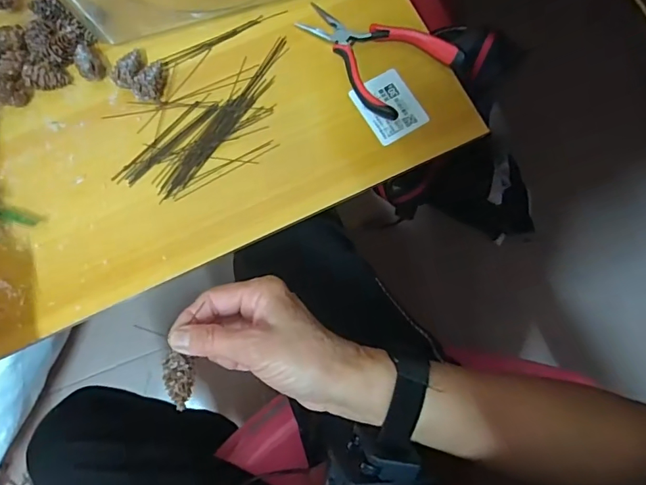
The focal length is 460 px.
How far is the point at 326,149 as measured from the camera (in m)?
0.396

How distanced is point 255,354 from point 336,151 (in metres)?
0.192

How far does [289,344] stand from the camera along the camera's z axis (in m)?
0.292

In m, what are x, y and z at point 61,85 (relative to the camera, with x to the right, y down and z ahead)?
(-0.234, -0.140, 0.371)

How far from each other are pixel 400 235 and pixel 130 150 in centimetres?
62.6

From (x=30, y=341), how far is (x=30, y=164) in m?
0.147

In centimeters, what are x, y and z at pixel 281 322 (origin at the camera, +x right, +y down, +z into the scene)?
(-2.8, 5.0, 29.9)

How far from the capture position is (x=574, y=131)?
0.753 meters

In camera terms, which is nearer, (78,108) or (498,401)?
(498,401)

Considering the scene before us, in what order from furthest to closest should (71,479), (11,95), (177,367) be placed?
(71,479) → (11,95) → (177,367)

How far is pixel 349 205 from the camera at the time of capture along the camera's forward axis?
0.899 metres

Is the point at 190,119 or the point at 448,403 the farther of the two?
the point at 190,119

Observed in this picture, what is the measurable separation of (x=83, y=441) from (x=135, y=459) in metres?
0.057

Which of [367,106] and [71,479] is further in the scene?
[71,479]

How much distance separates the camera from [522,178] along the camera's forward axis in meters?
0.915

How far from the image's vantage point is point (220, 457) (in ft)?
1.811

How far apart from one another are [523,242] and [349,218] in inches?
12.96

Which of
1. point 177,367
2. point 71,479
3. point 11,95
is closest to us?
point 177,367

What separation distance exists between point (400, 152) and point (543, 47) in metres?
0.596

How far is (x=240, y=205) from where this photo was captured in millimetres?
376

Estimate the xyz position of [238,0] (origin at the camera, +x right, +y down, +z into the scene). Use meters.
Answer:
(-0.079, -0.227, 0.403)

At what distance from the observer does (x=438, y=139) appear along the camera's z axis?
406 millimetres

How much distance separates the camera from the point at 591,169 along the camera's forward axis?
29.03 inches
